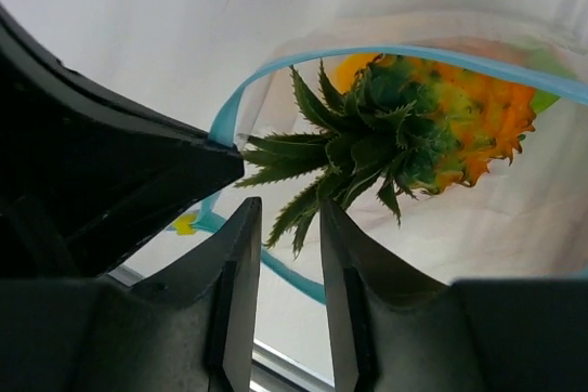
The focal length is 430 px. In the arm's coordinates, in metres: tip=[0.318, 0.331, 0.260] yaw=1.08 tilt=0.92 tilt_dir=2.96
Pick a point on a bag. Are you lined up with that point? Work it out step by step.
Bag: at (551, 211)
Where the gripper would land, going straight down: (338, 190)
Offset right in the picture: about 0.122 m
Offset up in the picture: about -0.031 m
Picture right, in the arm's axes = (cos(yaw), sin(yaw)) = (cos(1.08), sin(1.08)) = (0.471, 0.882)
Picture up, in the arm's axes = (-sin(yaw), cos(yaw)) = (-0.882, 0.471)
Move = offset right * picture right + offset up * picture up = 0.122 * (0.471, 0.882) + (-0.031) * (-0.882, 0.471) = (0.085, 0.093) m
New position = tip + move = (0.318, 0.331) + (0.085, 0.093) = (0.403, 0.424) m
Distance to move = sqrt(0.085^2 + 0.093^2) = 0.126 m
Lined up (within 0.02 m)? 0.126 >= 0.02, so no
